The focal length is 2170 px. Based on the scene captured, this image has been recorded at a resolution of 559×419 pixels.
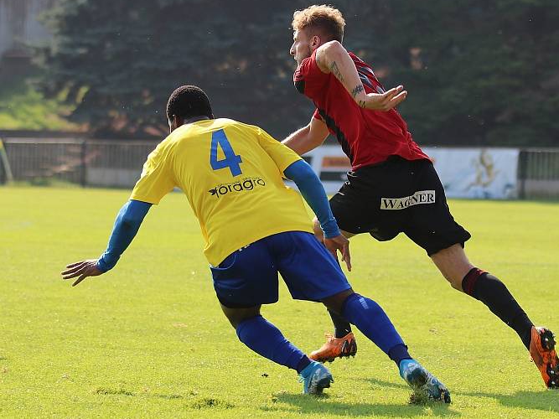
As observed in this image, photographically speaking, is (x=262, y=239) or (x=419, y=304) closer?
(x=262, y=239)

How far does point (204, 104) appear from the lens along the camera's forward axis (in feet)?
38.7

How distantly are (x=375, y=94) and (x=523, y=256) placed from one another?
17.9 meters

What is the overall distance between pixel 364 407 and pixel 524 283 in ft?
40.9

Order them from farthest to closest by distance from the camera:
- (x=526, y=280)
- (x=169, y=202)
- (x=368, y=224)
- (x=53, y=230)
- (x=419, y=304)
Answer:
(x=169, y=202) → (x=53, y=230) → (x=526, y=280) → (x=419, y=304) → (x=368, y=224)

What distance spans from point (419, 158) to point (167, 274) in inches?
457

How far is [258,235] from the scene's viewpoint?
11.0m

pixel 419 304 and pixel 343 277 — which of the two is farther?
pixel 419 304

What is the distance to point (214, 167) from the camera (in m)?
11.1

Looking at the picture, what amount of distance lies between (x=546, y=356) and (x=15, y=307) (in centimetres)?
741

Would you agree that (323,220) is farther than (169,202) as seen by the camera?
No

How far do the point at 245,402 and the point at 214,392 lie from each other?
527 mm

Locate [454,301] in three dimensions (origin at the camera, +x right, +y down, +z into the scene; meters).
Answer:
(1.63, 0.85, 20.20)

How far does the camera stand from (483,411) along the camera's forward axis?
34.5 ft

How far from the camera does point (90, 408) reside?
34.7 feet

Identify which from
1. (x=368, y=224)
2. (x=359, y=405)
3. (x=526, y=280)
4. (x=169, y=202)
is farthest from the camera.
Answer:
(x=169, y=202)

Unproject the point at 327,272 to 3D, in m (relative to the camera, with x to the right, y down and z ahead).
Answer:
(0.24, 0.32, 11.06)

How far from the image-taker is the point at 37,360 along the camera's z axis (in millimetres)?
13353

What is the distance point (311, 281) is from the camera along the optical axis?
11.0m

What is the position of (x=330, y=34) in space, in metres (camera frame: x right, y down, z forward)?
(0.30, -1.03, 12.79)

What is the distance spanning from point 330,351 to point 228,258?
8.10 feet

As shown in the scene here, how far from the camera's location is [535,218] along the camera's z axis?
47189 mm

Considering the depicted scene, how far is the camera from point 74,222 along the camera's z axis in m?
40.0
